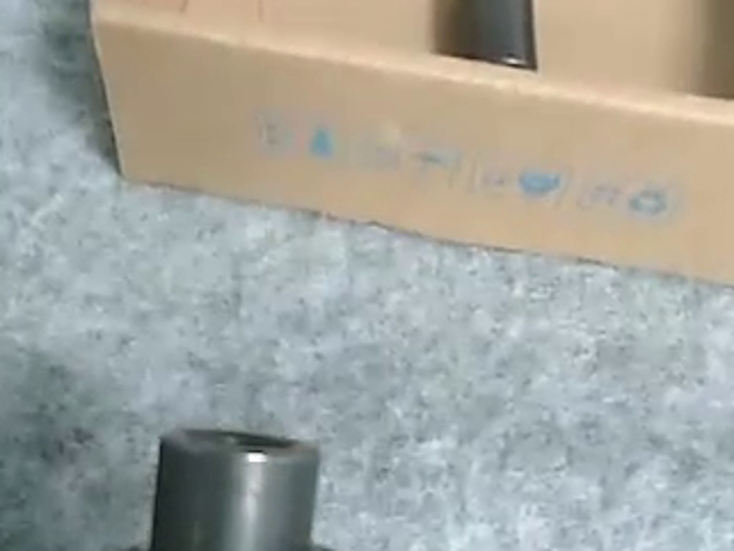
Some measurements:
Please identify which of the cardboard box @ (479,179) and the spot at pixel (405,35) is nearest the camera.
The cardboard box @ (479,179) is in front.
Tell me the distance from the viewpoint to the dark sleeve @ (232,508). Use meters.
About 0.111 m from the camera.
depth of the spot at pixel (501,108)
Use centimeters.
I'd estimate 19.5 cm.
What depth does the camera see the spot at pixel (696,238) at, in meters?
0.221 m from the camera.
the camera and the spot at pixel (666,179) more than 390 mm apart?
no
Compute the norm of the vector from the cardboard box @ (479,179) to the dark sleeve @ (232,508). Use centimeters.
Somewhere around 11.8 cm.
